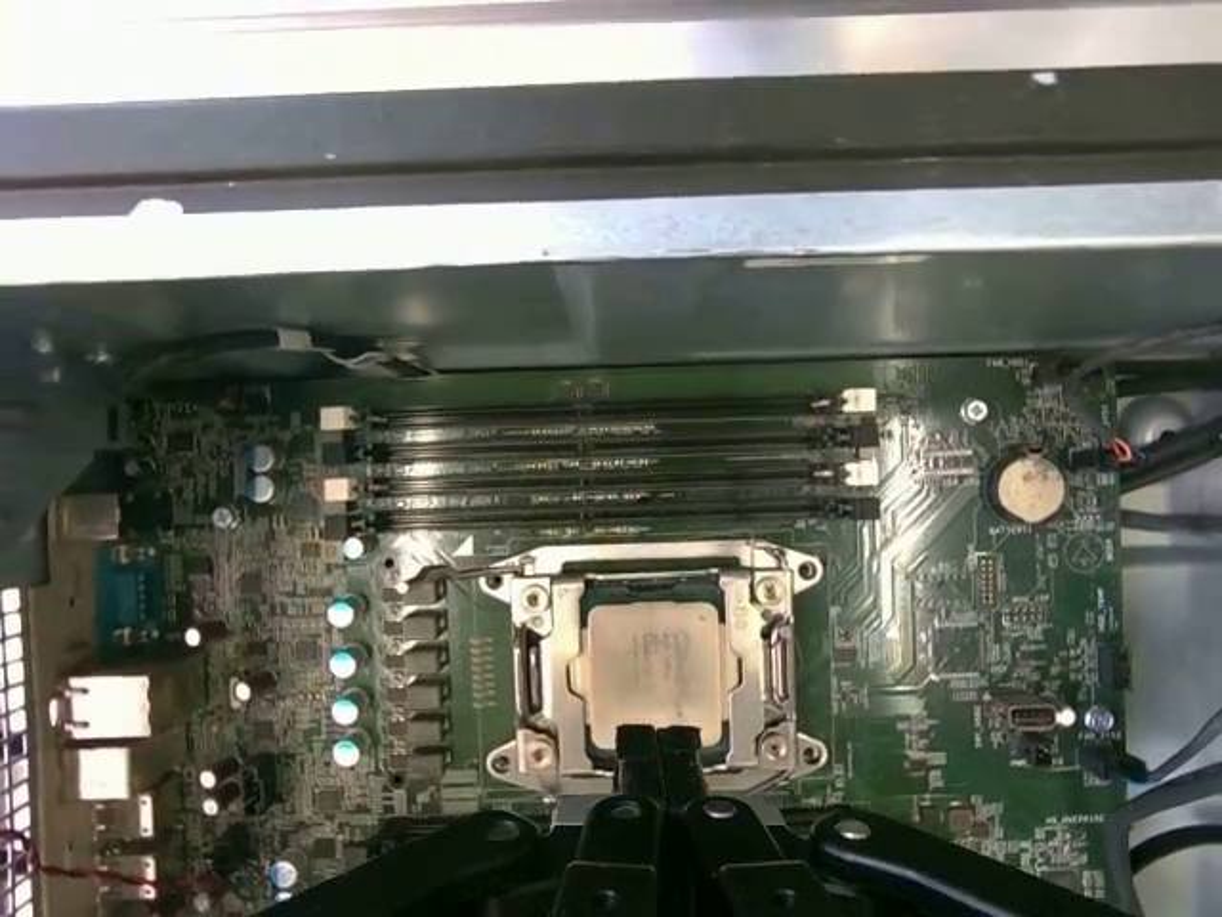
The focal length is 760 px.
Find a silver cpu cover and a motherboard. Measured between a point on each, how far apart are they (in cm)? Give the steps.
Silver cpu cover: pixel (659, 635), depth ≈ 22.0 cm
Motherboard: pixel (392, 600), depth ≈ 22.9 cm
Difference across the image ≈ 8.0 cm
Depth difference = 22.9 − 22.0 = 0.9 cm
Total distance = √(difference across the image² + depth difference²) = √(8.0² + 0.9²) = 8.1 cm
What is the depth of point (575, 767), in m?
0.222
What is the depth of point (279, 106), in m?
0.078
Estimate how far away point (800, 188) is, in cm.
7.9
